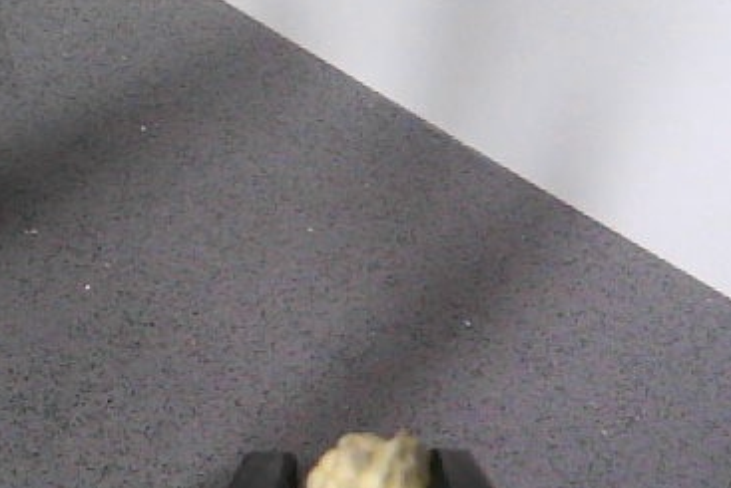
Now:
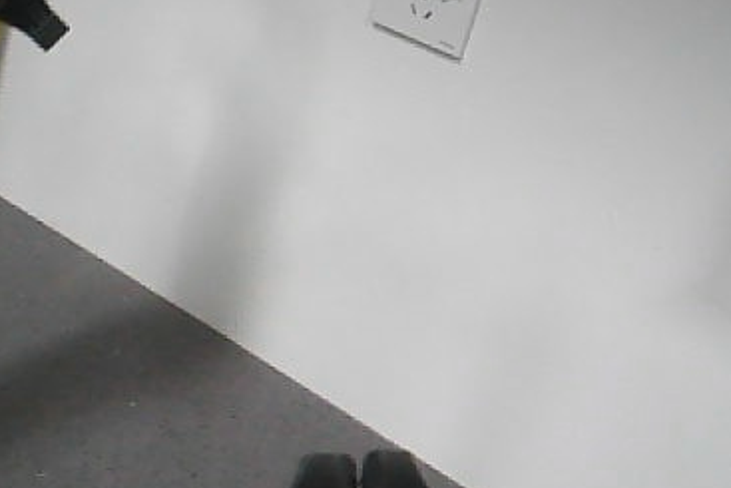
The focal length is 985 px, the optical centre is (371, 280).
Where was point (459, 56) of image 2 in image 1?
out of view
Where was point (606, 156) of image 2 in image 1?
out of view
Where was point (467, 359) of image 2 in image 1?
[563, 42]
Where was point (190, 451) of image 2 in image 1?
[215, 184]
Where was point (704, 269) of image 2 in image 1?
out of view
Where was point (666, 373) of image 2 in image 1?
out of view
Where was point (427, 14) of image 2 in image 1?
out of view
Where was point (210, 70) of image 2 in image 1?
out of view
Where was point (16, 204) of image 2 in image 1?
out of view
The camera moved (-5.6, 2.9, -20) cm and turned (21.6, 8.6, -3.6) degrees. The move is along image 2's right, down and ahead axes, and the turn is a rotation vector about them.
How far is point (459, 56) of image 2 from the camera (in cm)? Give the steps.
Same point in image 1: out of view, so can't triangulate
Estimated depth ~ 77.1 cm
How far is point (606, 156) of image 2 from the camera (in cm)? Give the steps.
Same point in image 1: out of view, so can't triangulate
Estimated depth ~ 73.3 cm
